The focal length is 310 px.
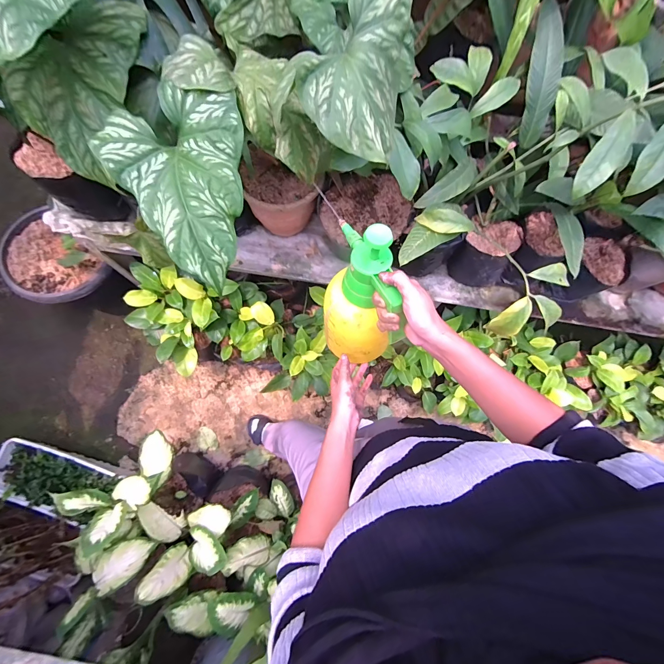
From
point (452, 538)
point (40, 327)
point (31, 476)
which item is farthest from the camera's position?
point (40, 327)

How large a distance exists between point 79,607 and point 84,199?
37.66 inches

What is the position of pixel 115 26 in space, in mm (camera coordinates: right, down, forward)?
(-277, -391, 401)

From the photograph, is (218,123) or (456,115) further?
(456,115)

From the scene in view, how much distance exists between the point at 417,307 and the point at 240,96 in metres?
0.339

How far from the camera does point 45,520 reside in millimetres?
971

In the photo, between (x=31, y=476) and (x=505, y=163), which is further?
(x=31, y=476)

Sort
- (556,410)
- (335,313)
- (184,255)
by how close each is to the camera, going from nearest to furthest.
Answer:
(556,410), (184,255), (335,313)

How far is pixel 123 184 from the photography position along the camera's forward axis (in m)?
0.395

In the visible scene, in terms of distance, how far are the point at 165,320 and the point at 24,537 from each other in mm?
742

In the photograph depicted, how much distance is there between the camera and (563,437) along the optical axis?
0.337 meters

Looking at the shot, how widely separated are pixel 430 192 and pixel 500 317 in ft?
0.983

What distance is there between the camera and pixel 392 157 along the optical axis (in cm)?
47.7

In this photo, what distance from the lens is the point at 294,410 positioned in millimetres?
1250

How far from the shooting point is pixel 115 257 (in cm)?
103.0

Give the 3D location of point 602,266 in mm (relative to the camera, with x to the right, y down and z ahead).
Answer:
(674, -162, 782)

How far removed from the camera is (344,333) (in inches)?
19.27

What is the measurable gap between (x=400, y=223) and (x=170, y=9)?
1.816 ft

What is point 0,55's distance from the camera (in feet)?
1.076

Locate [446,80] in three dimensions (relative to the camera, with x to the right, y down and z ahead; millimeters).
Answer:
(208, -456, 569)

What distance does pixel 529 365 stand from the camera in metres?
1.149

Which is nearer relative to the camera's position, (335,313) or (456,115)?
(335,313)

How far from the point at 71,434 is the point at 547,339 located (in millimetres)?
1749
